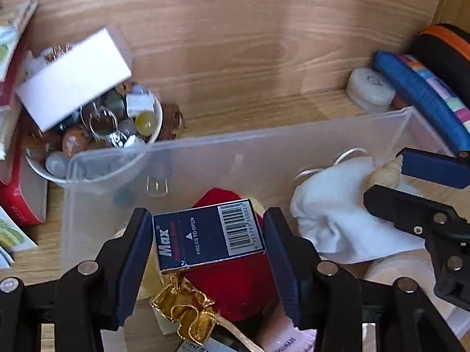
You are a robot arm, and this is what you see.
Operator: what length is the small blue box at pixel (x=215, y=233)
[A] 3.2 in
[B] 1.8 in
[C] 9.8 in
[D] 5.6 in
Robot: [B] 1.8 in
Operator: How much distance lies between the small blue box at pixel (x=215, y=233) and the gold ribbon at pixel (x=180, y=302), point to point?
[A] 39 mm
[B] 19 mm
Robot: [A] 39 mm
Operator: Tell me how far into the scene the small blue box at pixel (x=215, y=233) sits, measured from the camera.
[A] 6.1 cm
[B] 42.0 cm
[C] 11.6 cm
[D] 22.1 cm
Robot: [C] 11.6 cm
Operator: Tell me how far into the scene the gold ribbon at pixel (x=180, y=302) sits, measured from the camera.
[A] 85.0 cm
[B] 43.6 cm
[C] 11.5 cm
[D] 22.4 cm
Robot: [C] 11.5 cm
